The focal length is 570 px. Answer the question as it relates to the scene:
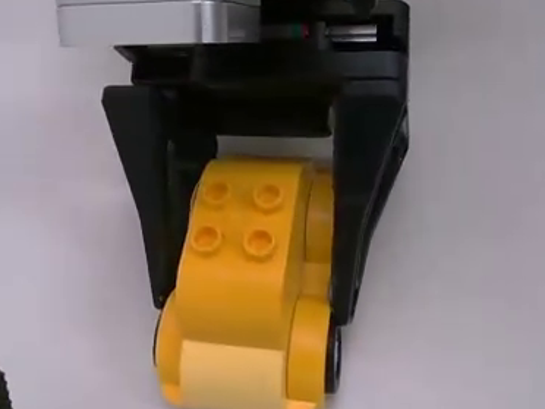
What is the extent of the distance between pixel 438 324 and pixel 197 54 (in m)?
0.128

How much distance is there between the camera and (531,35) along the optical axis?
28.1 cm

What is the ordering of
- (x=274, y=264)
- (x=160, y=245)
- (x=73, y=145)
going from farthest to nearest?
1. (x=73, y=145)
2. (x=160, y=245)
3. (x=274, y=264)

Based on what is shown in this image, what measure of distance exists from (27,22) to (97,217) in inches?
5.79

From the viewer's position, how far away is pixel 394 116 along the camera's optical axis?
17.0 cm

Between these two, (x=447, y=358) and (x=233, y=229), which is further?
(x=447, y=358)

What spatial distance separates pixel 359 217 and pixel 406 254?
0.182 ft

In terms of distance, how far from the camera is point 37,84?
0.296 metres

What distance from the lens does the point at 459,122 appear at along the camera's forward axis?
0.844 feet

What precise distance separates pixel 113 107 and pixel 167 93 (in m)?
0.019

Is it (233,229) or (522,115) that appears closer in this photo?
(233,229)

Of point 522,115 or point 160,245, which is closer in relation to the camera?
point 160,245

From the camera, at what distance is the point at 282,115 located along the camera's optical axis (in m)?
0.207

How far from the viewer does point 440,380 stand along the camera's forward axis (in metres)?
0.200

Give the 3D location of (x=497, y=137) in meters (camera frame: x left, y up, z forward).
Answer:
(-0.100, 0.030, 0.251)

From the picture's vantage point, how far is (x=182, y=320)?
18.0cm

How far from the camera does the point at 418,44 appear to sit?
0.937 feet

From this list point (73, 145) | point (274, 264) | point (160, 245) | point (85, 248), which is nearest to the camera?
point (274, 264)

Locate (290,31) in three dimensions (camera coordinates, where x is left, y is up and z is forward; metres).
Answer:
(-0.006, 0.054, 0.178)

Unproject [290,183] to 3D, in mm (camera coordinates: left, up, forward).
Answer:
(-6, 7, 184)

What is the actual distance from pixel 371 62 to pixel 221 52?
0.048 meters

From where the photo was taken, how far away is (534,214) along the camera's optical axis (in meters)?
0.230

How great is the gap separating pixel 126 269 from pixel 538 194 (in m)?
0.172
